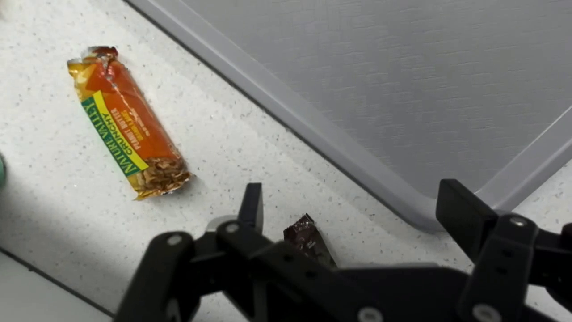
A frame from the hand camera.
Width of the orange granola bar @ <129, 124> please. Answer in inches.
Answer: ~1.7 inches.
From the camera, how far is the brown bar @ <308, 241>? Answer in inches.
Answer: ~10.3 inches.
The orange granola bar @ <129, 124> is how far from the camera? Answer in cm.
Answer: ~24.6 centimeters.
